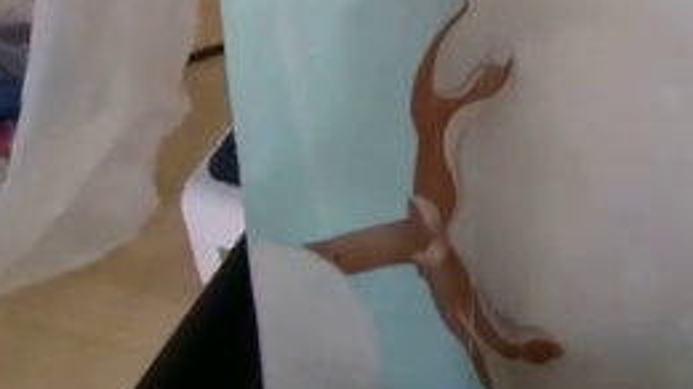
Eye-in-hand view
The camera's distance to the point at column 297, row 134 comes out to 0.086 m.
Measured from the camera, the point at column 153, row 11 is 0.400 m away.
Compared with the point at column 99, row 366, the point at column 9, row 51 is farther from the lens by 0.155 m.
In camera coordinates, the point at column 70, row 107 has a depth of 0.369 m.
The point at column 267, row 249 and the point at column 153, row 11 are 0.332 m apart.
